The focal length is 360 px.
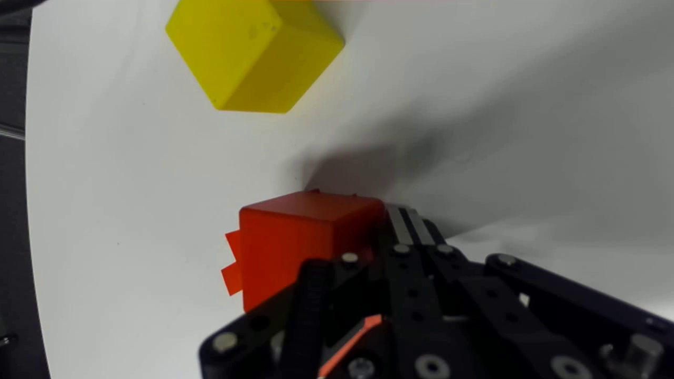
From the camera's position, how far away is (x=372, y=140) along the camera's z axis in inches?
6.89

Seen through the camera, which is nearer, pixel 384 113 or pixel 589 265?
pixel 589 265

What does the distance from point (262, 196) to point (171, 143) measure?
87mm

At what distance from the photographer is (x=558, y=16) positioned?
0.433 feet

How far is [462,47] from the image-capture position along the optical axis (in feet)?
0.489

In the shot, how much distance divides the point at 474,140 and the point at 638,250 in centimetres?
6.9

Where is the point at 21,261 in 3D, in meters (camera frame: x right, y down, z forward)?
(-1.999, 0.457, 2.267)

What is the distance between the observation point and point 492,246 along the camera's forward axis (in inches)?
6.11

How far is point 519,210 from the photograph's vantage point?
14.8cm

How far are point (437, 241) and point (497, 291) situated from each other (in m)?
0.042

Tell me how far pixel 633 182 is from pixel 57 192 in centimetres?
43.5

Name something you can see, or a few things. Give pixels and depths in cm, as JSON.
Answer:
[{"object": "red cube", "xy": [287, 253], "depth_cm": 14.7}]

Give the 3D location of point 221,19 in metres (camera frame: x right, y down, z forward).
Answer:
(-0.047, -0.069, 0.145)

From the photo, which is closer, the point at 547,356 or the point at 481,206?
the point at 547,356

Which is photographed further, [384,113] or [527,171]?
[384,113]

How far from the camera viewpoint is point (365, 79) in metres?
0.172

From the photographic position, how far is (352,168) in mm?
183

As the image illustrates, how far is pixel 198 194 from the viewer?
0.244 m
